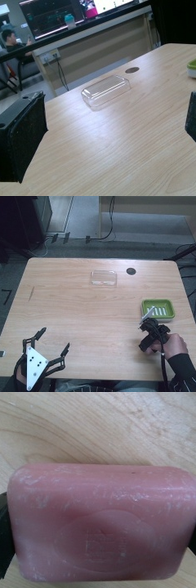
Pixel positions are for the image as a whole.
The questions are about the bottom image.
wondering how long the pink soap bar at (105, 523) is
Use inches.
I make the pink soap bar at (105, 523) about 2.8 in.
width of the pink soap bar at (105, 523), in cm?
I'd estimate 4.9 cm.
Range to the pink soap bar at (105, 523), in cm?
Approximately 6.5 cm.
